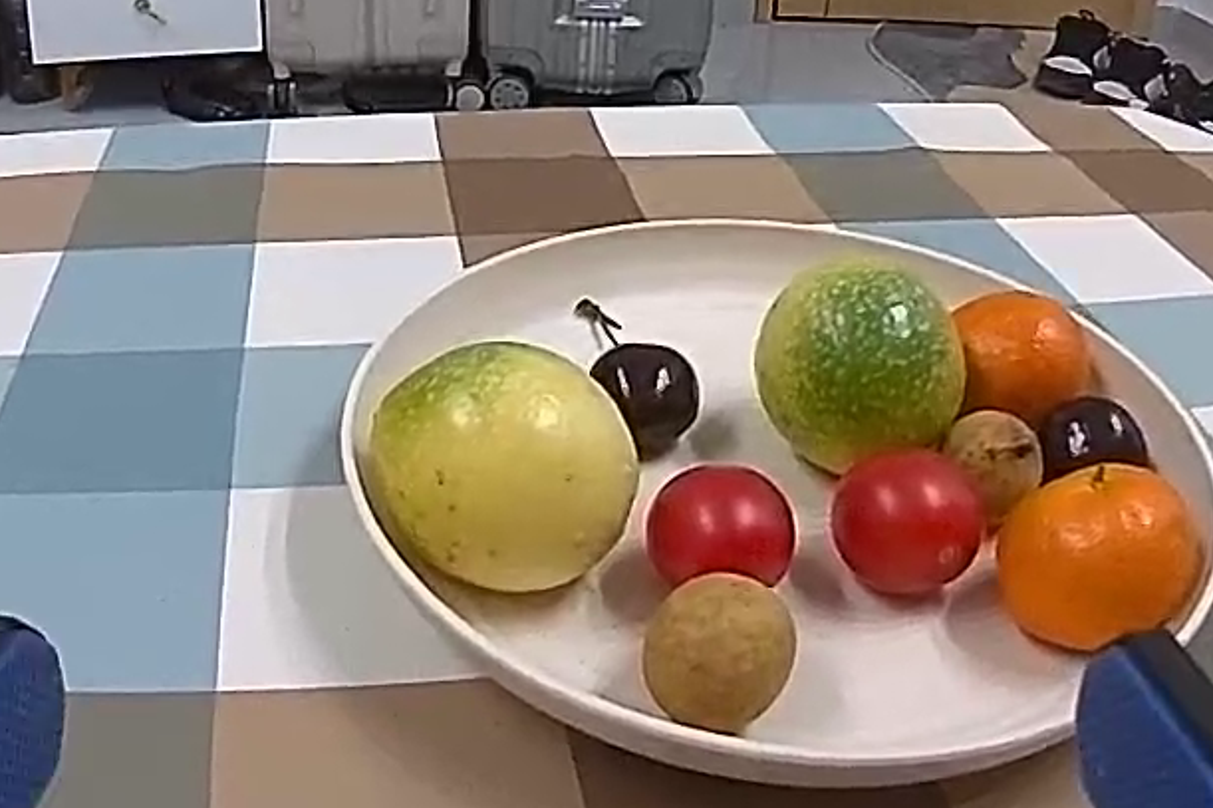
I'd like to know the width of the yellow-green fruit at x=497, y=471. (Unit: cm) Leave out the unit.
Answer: 4.9
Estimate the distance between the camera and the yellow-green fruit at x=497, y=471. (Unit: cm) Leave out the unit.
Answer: 22.0
